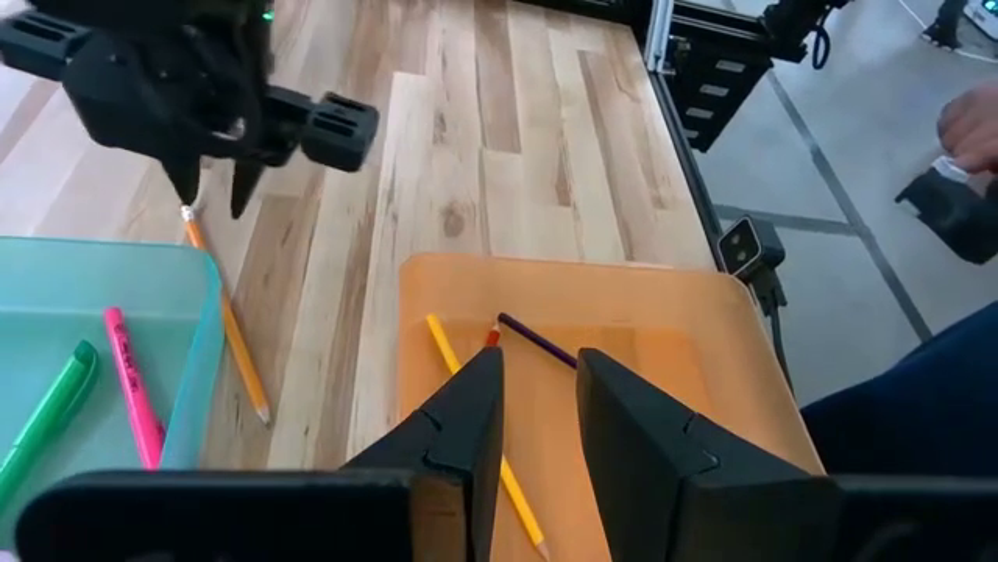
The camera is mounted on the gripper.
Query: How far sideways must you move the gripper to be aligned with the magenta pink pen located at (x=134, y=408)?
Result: Close to 219 millimetres to the left.
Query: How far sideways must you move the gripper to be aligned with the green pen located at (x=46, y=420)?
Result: Close to 258 millimetres to the left.
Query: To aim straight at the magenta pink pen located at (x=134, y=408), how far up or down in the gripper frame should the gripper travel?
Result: Go 106 millimetres down.
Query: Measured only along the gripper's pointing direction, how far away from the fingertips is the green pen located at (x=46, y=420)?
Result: Something like 132 millimetres.
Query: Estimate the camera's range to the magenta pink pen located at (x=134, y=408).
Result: Maybe 283 millimetres.
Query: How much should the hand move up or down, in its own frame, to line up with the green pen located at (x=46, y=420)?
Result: Should be 106 millimetres down.
